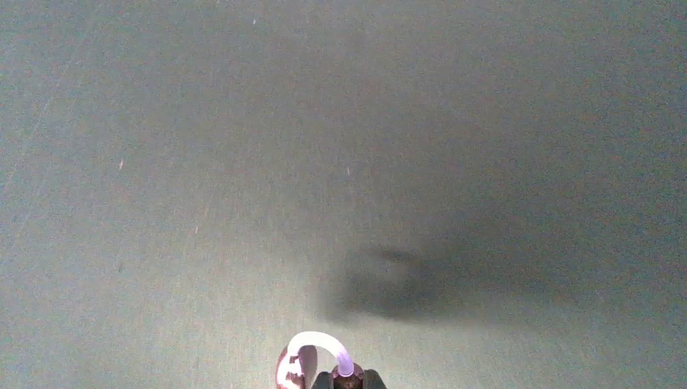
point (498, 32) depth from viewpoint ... 132 mm.
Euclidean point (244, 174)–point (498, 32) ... 116 mm.
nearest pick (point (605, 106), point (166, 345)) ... Point (605, 106).
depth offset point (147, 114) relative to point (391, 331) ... 33 mm.
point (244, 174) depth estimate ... 152 mm.
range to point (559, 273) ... 121 mm.
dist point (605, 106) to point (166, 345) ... 198 mm.
